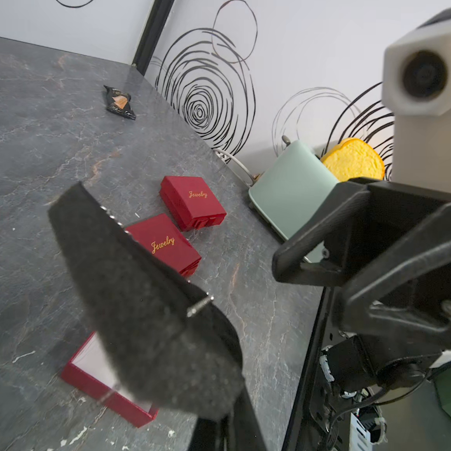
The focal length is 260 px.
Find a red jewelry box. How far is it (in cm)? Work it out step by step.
Pixel: (88, 372)
Edges: (76, 352), (136, 426)
Apparent size = sqrt((136 - 76)^2 + (426 - 352)^2) = 95 px
Actual size ≈ 7.9 cm
Distance from the camera = focal length * actual size / apparent size = 260 * 7.9 / 95 = 21.6 cm
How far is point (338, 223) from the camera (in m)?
0.155
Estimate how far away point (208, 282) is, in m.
0.379
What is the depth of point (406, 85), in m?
0.129
